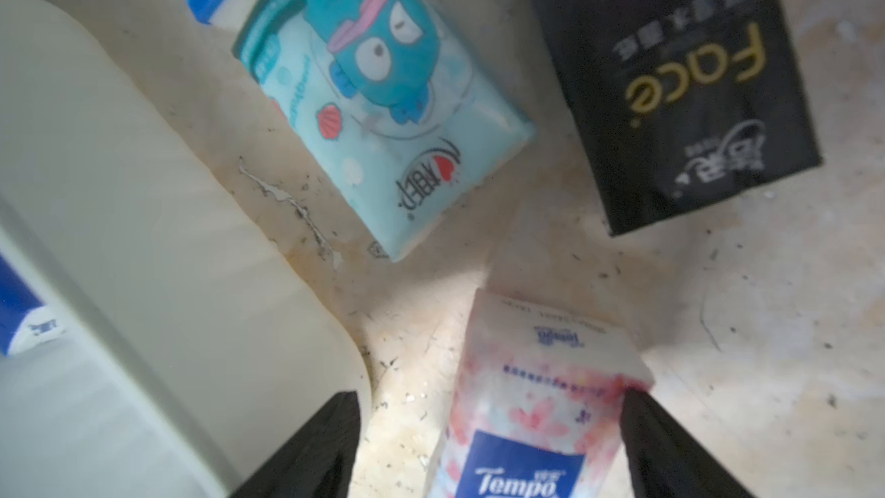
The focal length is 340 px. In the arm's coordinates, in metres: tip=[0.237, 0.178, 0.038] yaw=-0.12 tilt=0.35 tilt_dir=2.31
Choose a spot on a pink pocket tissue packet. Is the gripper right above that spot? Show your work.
Pink pocket tissue packet: at (527, 425)
Going straight down, the gripper lands at: (478, 412)
Offset right in the image ≈ 0.014 m
Offset up in the image ≈ 0.007 m, ignoring height (the point only appears below the landing spot because of the viewpoint)
Image right, in the arm's axes = (cos(yaw), sin(yaw)) = (cos(-0.12), sin(-0.12)) = (0.993, -0.120)
Image up, in the arm's axes = (-sin(yaw), cos(yaw)) = (0.120, 0.993)
Move = offset right * image right + offset up * image up = 0.014 * (0.993, -0.120) + 0.007 * (0.120, 0.993) = (0.015, 0.005) m
New position = tip + move = (0.237, 0.178) + (0.015, 0.005) = (0.252, 0.183) m
Length of the move = sqrt(0.015^2 + 0.005^2) = 0.016 m
Lined up (within 0.02 m)? 0.016 < 0.02, so yes
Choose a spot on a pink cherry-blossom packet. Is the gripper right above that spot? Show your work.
Pink cherry-blossom packet: at (537, 395)
Going straight down, the gripper lands at: (478, 412)
Offset right in the image ≈ 0.016 m
Offset up in the image ≈ 0.014 m
Image right, in the arm's axes = (cos(yaw), sin(yaw)) = (cos(-0.12), sin(-0.12)) = (0.993, -0.120)
Image up, in the arm's axes = (-sin(yaw), cos(yaw)) = (0.120, 0.993)
Move = offset right * image right + offset up * image up = 0.016 * (0.993, -0.120) + 0.014 * (0.120, 0.993) = (0.018, 0.012) m
New position = tip + move = (0.237, 0.178) + (0.018, 0.012) = (0.255, 0.190) m
Length of the move = sqrt(0.018^2 + 0.012^2) = 0.022 m
Lined up (within 0.02 m)? 0.022 >= 0.02, so no
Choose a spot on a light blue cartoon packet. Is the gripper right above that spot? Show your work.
Light blue cartoon packet: at (381, 98)
Going straight down, the gripper lands at: (478, 412)
Offset right in the image ≈ -0.026 m
Offset up in the image ≈ 0.079 m
Image right, in the arm's axes = (cos(yaw), sin(yaw)) = (cos(-0.12), sin(-0.12)) = (0.993, -0.120)
Image up, in the arm's axes = (-sin(yaw), cos(yaw)) = (0.120, 0.993)
Move = offset right * image right + offset up * image up = -0.026 * (0.993, -0.120) + 0.079 * (0.120, 0.993) = (-0.016, 0.082) m
New position = tip + move = (0.237, 0.178) + (-0.016, 0.082) = (0.221, 0.260) m
Length of the move = sqrt((-0.016)^2 + 0.082^2) = 0.084 m
Lined up (within 0.02 m)? 0.084 >= 0.02, so no
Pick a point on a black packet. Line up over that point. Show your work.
Black packet: at (678, 83)
Going straight down, the gripper lands at: (478, 412)
Offset right in the image ≈ 0.041 m
Offset up in the image ≈ 0.081 m
Image right, in the arm's axes = (cos(yaw), sin(yaw)) = (cos(-0.12), sin(-0.12)) = (0.993, -0.120)
Image up, in the arm's axes = (-sin(yaw), cos(yaw)) = (0.120, 0.993)
Move = offset right * image right + offset up * image up = 0.041 * (0.993, -0.120) + 0.081 * (0.120, 0.993) = (0.050, 0.076) m
New position = tip + move = (0.237, 0.178) + (0.050, 0.076) = (0.287, 0.254) m
Length of the move = sqrt(0.050^2 + 0.076^2) = 0.091 m
Lined up before the move (within 0.02 m)? 0.091 >= 0.02, so no
